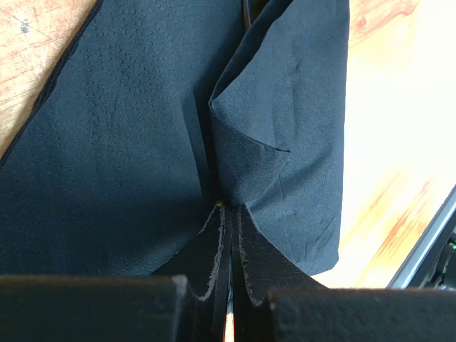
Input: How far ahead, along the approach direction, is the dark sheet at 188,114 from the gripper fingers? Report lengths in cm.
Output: 1.1 centimeters ahead.
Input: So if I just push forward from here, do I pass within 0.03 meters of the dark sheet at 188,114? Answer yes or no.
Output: no
